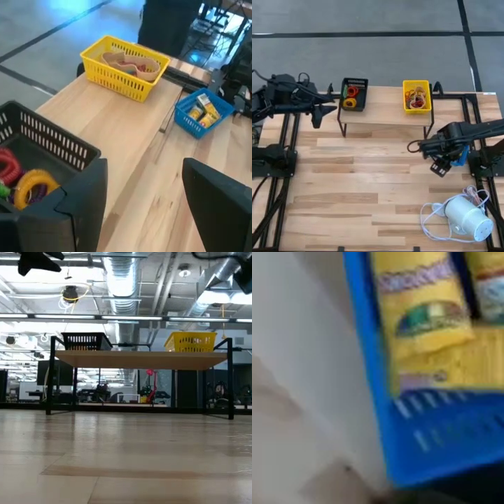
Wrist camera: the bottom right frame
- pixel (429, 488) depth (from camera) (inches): 12
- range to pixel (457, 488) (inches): 11
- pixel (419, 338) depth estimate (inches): 9
